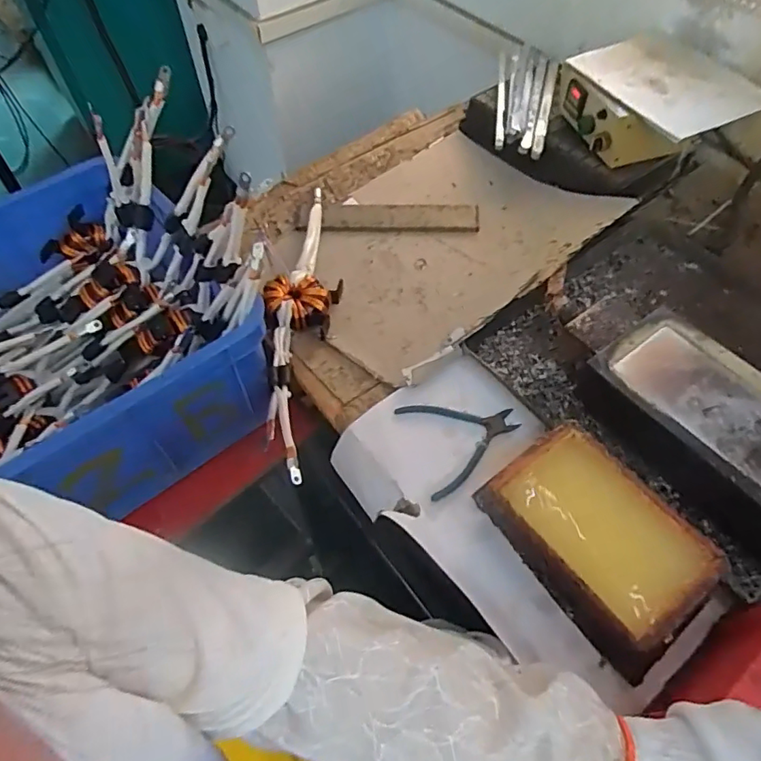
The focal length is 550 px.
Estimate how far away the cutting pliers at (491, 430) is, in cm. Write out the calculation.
Edges: (393, 411), (513, 411)
Real size across the view ≈ 14.4 cm
Size in pixels = 513 − 393 = 120 px
Depth = focal length × real size / size in pixels = 550 × 14.4 / 120 = 66.0 cm
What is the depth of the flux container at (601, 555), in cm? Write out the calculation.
Edges: (514, 459), (684, 629)
Real size across the view ≈ 24.6 cm
Size in pixels = √((684 − 514)² + (629 − 459)²) = 240 px
Depth = focal length × real size / size in pixels = 550 × 24.6 / 240 = 56.4 cm
